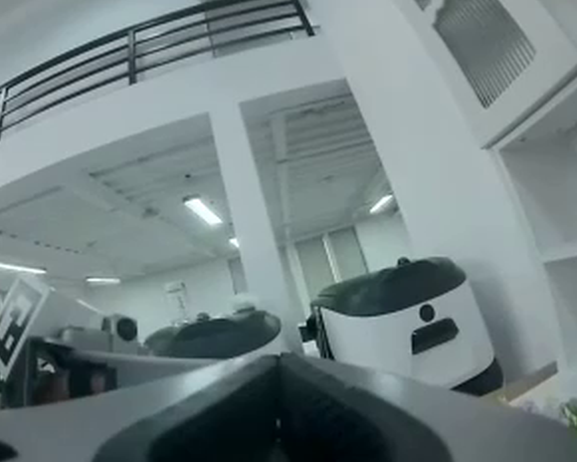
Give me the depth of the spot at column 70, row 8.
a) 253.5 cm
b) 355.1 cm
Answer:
a)
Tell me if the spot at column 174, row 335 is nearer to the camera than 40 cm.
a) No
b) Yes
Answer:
a)
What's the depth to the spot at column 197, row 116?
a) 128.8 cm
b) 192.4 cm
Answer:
b)
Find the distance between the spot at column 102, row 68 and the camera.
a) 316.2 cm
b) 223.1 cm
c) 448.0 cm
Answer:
b)
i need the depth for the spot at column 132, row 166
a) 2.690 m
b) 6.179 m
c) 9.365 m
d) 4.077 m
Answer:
a)
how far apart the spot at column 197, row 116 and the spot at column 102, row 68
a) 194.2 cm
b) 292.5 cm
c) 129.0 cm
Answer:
c)
